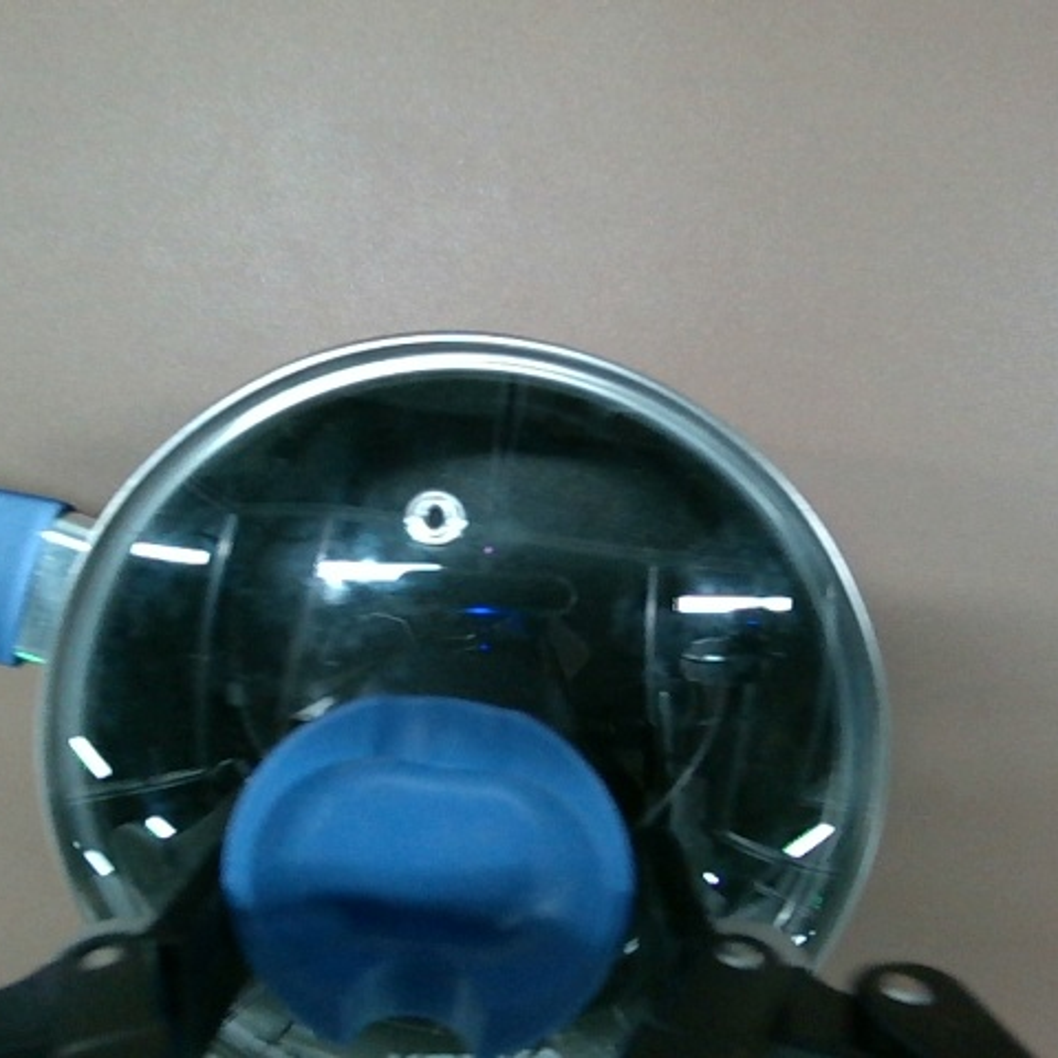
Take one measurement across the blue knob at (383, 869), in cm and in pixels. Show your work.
Physical size: about 6.1 cm
Endpoints: (221, 853), (636, 895)
Size in the image = sqrt((636 - 221)^2 + (895 - 853)^2) = 417 px
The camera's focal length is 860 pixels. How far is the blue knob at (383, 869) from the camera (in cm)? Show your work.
Depth = focal length * physical size / size in the image = 860 * 6.1 / 417 = 12.6 cm
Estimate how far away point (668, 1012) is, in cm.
9.5
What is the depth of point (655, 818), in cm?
16.8
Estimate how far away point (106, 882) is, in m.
0.182
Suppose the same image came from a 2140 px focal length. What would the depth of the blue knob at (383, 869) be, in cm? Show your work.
Depth = focal length * physical size / size in the image = 2140 * 6.1 / 417 = 31.3 cm
